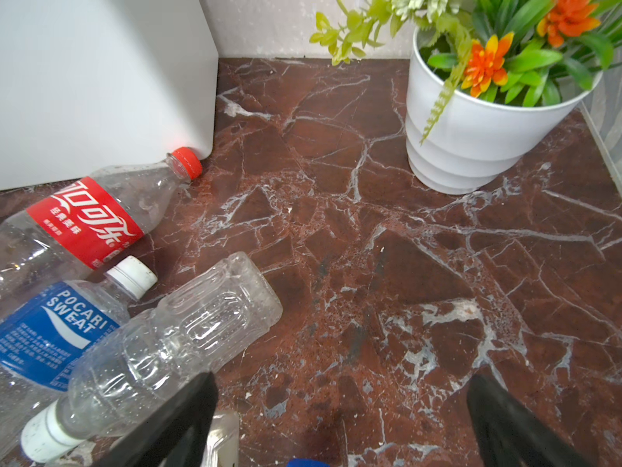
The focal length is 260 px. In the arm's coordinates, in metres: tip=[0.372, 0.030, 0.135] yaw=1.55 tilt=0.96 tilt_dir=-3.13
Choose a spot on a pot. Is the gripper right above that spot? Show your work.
Pot: pixel (481, 137)
Spot straight below the gripper: (343, 386)
Offset right in the image ≈ 0.103 m
Offset up in the image ≈ 0.145 m
Image right, in the arm's axes = (cos(yaw), sin(yaw)) = (cos(1.55), sin(1.55)) = (0.021, 1.000)
Image up, in the arm's axes = (-sin(yaw), cos(yaw)) = (-1.000, 0.021)
Move = offset right × image right + offset up × image up = 0.103 × (0.021, 1.000) + 0.145 × (-1.000, 0.021) = (-0.143, 0.106) m
New position = tip + move = (0.372, 0.030) + (-0.143, 0.106) = (0.229, 0.136) m
Distance to move = √((-0.143)² + 0.106²) = 0.178 m
Lined up (within 0.02 m)? 0.178 ≥ 0.02, so no
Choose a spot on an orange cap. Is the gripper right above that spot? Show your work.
Orange cap: pixel (183, 154)
Spot straight below the gripper: (343, 386)
Offset right in the image ≈ -0.155 m
Offset up in the image ≈ 0.193 m
Image right, in the arm's axes = (cos(yaw), sin(yaw)) = (cos(1.55), sin(1.55)) = (0.021, 1.000)
Image up, in the arm's axes = (-sin(yaw), cos(yaw)) = (-1.000, 0.021)
Move = offset right × image right + offset up × image up = -0.155 × (0.021, 1.000) + 0.193 × (-1.000, 0.021) = (-0.196, -0.151) m
New position = tip + move = (0.372, 0.030) + (-0.196, -0.151) = (0.176, -0.121) m
Distance to move = √((-0.196)² + (-0.151)²) = 0.247 m
Lined up (within 0.02 m)? 0.247 ≥ 0.02, so no
